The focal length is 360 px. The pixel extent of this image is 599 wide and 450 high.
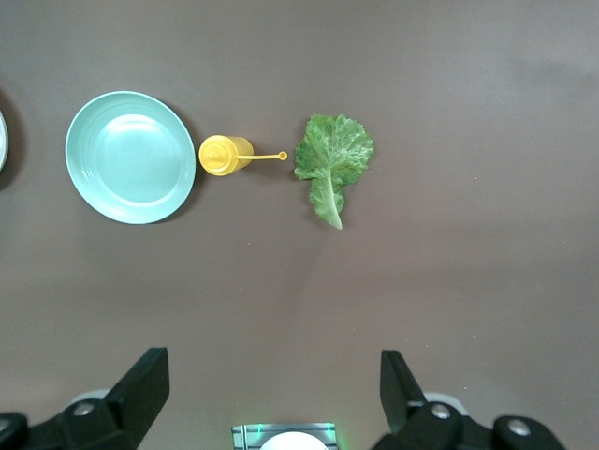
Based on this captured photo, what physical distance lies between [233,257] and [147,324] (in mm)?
203

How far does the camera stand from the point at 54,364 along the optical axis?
65.8cm

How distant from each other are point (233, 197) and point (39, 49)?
0.358 meters

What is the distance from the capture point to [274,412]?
0.680 meters

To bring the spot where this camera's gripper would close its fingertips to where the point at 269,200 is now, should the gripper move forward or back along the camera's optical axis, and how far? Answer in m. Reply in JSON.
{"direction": "forward", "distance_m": 0.423}

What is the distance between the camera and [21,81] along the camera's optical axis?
546mm

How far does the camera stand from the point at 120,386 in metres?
0.119

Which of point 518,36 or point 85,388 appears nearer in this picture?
point 518,36

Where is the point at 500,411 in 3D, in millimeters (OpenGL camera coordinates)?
(375, -348, -678)

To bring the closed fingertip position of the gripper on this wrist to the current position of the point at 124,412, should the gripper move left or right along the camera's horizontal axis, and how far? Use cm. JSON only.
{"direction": "left", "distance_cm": 4.5}

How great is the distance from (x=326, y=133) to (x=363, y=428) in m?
0.552

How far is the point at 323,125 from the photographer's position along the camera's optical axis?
0.547 meters

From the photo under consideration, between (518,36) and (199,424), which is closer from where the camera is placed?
(518,36)

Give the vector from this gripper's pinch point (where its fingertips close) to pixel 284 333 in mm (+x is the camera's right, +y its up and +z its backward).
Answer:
(-19, -129, -477)

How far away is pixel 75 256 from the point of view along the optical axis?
610 millimetres

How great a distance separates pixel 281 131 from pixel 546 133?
16.25 inches

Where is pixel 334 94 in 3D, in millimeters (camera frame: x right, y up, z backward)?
(50, 201, -548)

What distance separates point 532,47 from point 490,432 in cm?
61.0

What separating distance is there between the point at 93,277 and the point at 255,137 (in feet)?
1.212

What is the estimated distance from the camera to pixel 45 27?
52.8cm

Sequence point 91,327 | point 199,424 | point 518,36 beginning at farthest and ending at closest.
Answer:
1. point 199,424
2. point 91,327
3. point 518,36

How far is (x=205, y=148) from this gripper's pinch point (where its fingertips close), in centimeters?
31.6

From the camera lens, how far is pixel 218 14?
0.523 meters

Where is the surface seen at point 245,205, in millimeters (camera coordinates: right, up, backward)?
(-91, 34, -588)

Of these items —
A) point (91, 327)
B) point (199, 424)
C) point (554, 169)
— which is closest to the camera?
point (554, 169)

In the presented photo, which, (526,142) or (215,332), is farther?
(215,332)

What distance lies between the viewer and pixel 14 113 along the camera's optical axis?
557 mm
